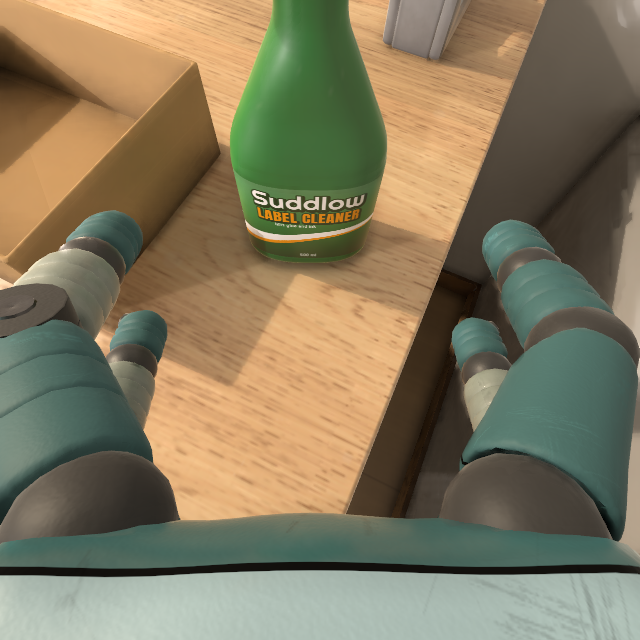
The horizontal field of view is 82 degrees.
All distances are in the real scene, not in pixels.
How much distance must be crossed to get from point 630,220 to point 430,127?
0.310 metres

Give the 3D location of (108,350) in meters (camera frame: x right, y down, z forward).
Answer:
(-0.129, 0.019, 0.225)

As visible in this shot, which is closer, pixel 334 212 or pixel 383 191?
pixel 334 212

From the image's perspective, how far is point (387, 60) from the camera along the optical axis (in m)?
0.342

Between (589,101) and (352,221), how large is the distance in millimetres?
577

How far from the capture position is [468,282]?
39.95 inches

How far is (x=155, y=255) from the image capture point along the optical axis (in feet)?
0.827

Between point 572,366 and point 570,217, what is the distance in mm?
702

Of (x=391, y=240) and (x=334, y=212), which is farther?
(x=391, y=240)

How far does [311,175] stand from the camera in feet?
0.582

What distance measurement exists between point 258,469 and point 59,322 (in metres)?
0.159

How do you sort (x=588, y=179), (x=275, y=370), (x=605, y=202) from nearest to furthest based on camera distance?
(x=275, y=370)
(x=605, y=202)
(x=588, y=179)

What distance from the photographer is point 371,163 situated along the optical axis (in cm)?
17.9

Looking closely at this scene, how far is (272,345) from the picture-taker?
23.0 cm

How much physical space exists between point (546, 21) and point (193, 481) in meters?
0.681

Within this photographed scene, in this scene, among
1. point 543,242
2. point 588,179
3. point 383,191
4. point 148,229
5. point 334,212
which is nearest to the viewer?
point 543,242

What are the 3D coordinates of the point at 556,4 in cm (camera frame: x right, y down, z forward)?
(30.6, -40.8, 47.6)

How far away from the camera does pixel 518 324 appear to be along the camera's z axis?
85 mm

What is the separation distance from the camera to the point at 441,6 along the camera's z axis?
305 millimetres

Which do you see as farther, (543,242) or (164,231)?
(164,231)

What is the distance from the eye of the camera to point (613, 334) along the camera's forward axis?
0.222 ft

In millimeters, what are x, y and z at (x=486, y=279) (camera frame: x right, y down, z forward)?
(447, -109, 989)

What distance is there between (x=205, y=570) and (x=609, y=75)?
2.400ft
